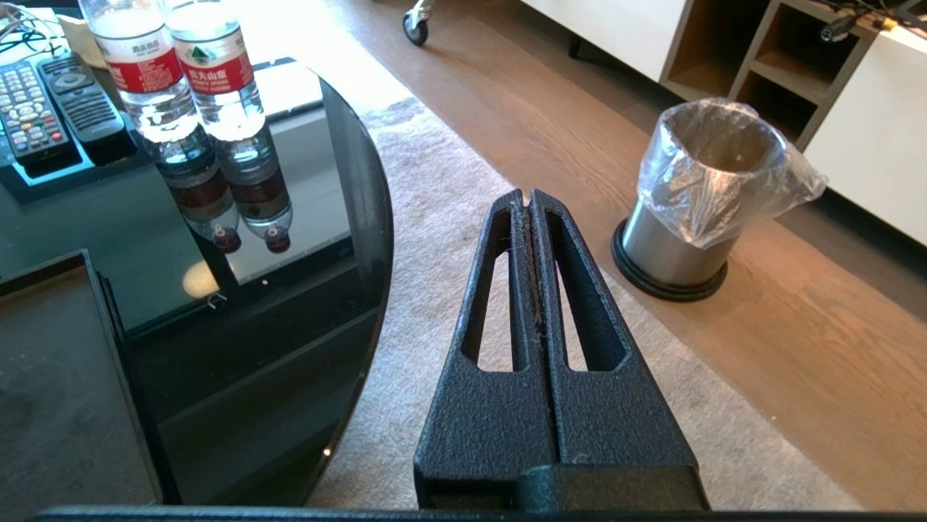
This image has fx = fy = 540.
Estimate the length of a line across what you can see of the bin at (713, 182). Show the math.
True span ≈ 36.8 cm
Opposite edges: (622, 273), (771, 125)
Span in the image = √((771 - 622)² + (273 - 125)²) = 210 px
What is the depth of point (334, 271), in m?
0.447
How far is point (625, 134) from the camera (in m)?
1.377
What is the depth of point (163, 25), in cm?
46.8
